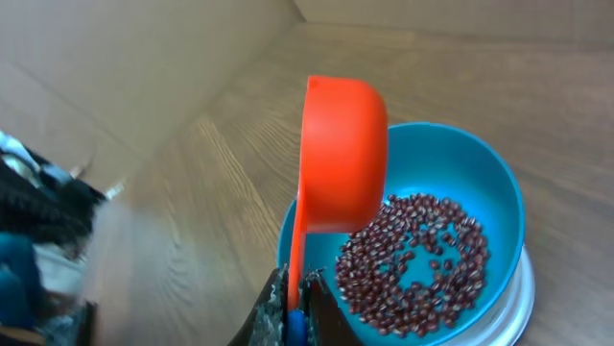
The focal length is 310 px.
- the blue bowl seen at [499, 196] vs the orange scoop seen at [342, 153] closest: The orange scoop
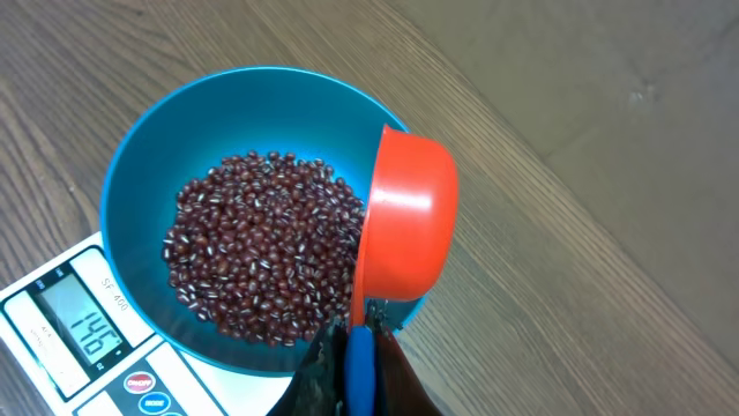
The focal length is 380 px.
- the surface at [580, 95] vs the surface at [44, 136] closest: The surface at [44, 136]
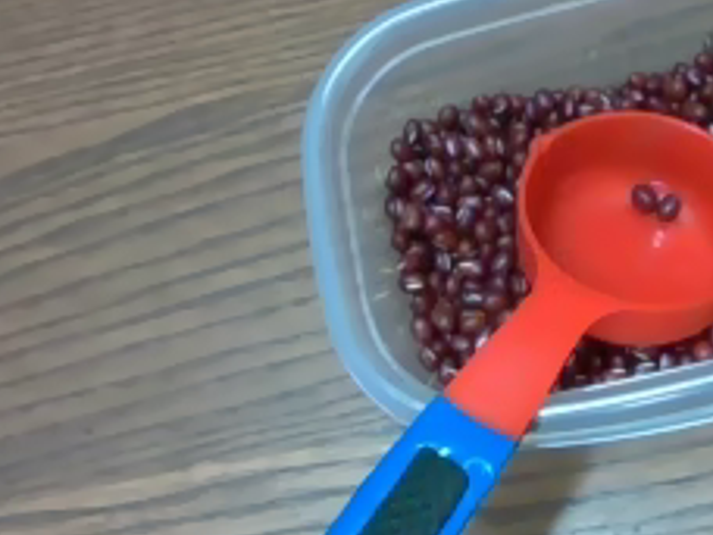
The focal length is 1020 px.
- the red scoop seen at [633, 236] vs the surface at [101, 17] closest: The red scoop seen at [633, 236]
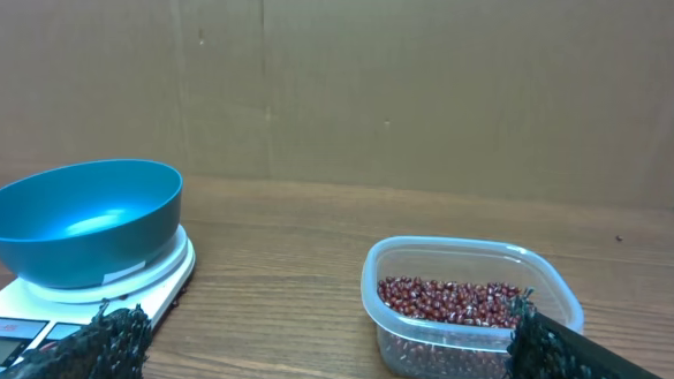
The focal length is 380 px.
- the scale seen at [4, 321] vs the bowl seen at [78, 218] closest: The scale
